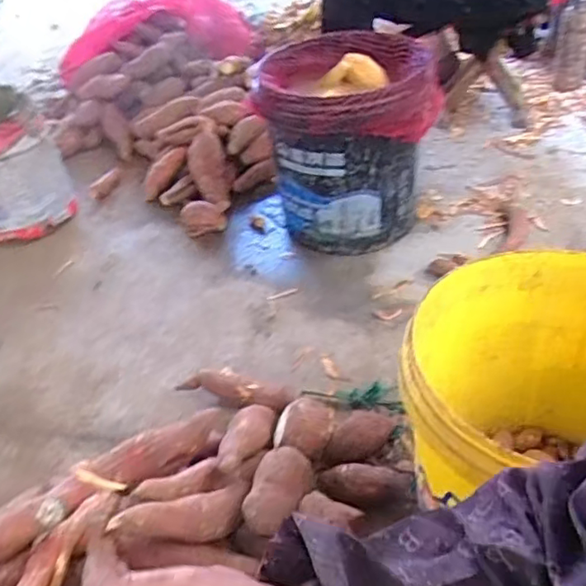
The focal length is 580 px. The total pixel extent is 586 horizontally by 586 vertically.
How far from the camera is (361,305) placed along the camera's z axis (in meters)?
1.14

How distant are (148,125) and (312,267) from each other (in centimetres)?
77.6

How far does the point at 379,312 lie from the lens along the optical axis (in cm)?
112.4

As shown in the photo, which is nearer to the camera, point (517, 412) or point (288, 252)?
point (517, 412)

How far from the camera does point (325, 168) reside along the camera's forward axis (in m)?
1.14

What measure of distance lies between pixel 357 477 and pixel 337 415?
159 mm

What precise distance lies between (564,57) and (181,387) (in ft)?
4.96

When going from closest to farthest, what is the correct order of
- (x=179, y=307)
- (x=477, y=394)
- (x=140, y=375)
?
(x=477, y=394) → (x=140, y=375) → (x=179, y=307)

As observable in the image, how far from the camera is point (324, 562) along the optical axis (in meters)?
0.27

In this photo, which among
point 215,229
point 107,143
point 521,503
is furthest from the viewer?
point 107,143

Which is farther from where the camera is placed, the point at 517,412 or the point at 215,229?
the point at 215,229

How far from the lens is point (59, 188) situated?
145.9 centimetres

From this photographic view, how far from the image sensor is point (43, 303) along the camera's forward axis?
1.25 m

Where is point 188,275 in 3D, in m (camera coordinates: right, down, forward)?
(-0.229, -0.039, 1.278)

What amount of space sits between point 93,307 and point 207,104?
2.226 feet

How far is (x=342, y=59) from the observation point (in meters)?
1.23

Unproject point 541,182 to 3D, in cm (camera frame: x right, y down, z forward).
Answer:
(59.2, -26.3, 138.9)

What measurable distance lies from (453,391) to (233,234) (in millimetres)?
755

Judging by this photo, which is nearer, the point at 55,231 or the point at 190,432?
the point at 190,432

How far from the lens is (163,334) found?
45.12 inches

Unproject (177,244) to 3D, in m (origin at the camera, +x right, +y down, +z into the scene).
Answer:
(-0.273, -0.114, 1.367)

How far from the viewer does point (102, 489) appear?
755 mm

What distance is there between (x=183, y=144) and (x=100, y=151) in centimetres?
41.1
